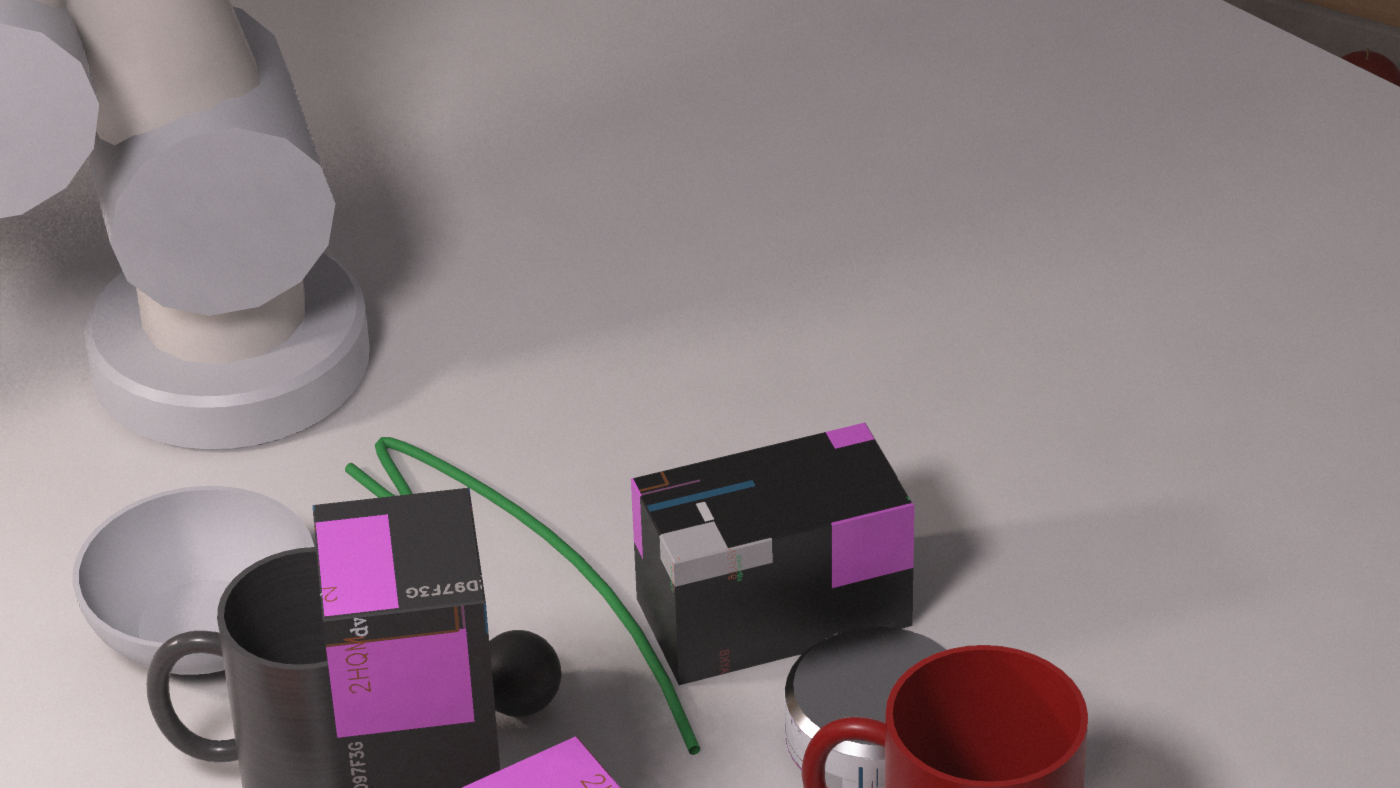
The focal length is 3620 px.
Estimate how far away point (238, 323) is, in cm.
180.6
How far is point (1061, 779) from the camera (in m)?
1.491
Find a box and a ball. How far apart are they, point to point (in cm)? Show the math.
Box: at (772, 551), depth ≈ 164.6 cm
Ball: at (523, 672), depth ≈ 164.0 cm
Offset in the image plane ≈ 12.6 cm
Depth offset = 164.6 − 164.0 = 0.6 cm
Distance = √(offset in the image plane² + depth offset²) = √(12.6² + 0.6²) = 12.6 cm
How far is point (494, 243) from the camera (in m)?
1.949
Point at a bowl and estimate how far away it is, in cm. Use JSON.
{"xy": [176, 566], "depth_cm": 173.8}
